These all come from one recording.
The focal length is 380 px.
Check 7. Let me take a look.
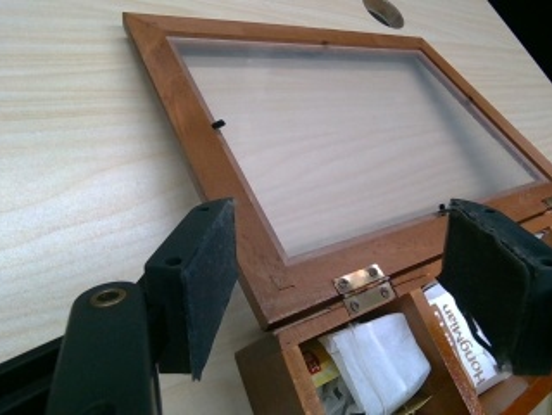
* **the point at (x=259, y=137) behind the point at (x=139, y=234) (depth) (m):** 0.048
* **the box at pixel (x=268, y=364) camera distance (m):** 0.132
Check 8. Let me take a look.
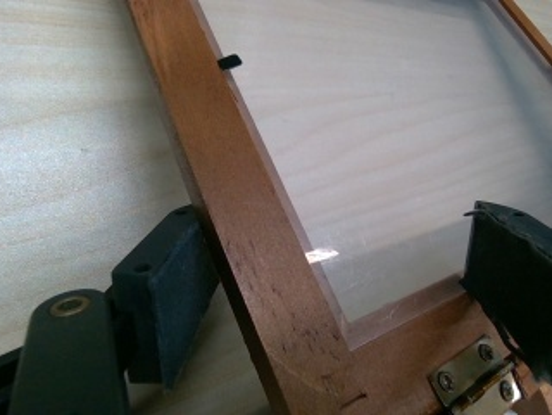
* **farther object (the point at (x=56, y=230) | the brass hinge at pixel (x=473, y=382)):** point at (x=56, y=230)
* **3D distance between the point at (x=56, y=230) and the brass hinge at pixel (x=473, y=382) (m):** 0.108
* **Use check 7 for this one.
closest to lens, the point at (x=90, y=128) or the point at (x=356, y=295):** point at (x=356, y=295)
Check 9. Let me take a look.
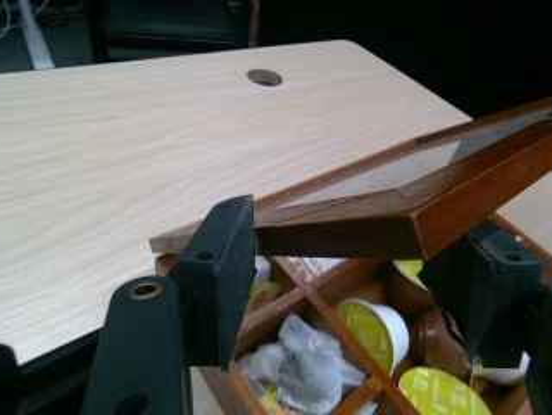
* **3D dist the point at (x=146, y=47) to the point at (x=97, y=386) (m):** 1.186
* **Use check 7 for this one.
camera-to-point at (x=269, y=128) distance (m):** 0.229
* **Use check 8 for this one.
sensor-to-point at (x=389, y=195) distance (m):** 0.157
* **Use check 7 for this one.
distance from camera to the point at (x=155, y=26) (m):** 0.218
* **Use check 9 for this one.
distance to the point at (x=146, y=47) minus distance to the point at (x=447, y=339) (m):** 0.862
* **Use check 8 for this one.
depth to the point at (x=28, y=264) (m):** 0.097
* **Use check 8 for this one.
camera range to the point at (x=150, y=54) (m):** 0.085
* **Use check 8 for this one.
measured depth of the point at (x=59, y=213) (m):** 0.103
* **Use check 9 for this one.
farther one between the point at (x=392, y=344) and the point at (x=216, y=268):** point at (x=392, y=344)
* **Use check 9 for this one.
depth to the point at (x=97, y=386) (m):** 0.052
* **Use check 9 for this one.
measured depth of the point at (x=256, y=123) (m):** 0.436
